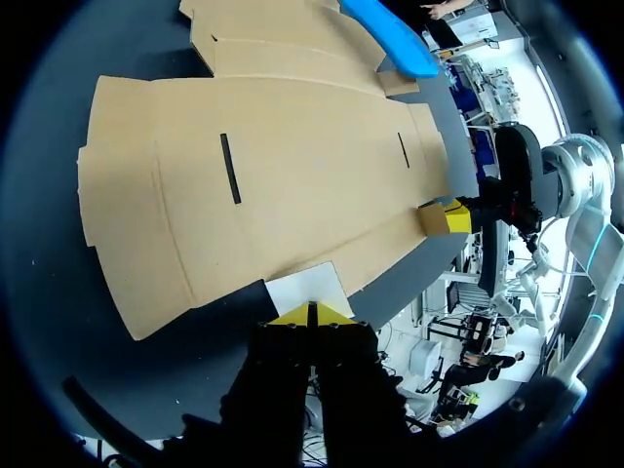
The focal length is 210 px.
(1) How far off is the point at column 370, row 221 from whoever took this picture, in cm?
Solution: 16.7 centimetres
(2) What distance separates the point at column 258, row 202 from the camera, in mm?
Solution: 116 millimetres
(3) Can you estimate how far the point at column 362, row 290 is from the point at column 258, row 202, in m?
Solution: 0.111 metres
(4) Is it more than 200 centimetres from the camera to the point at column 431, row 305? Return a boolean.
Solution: false
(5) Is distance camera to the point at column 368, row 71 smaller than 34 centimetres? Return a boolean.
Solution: true
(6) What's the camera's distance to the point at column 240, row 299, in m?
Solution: 0.108 metres
